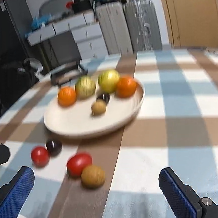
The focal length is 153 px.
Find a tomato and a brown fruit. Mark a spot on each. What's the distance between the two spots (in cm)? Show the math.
Tomato: pixel (79, 164), depth ≈ 17.8 cm
Brown fruit: pixel (93, 176), depth ≈ 16.0 cm
Gap in the image plane ≈ 1.9 cm
Depth gap = 17.8 - 16.0 = 1.8 cm
Straight-line distance = √(gap in the image plane² + depth gap²) = √(1.9² + 1.8²) = 2.6 cm
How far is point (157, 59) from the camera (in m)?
0.43
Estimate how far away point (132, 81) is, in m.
0.28
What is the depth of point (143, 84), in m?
0.33
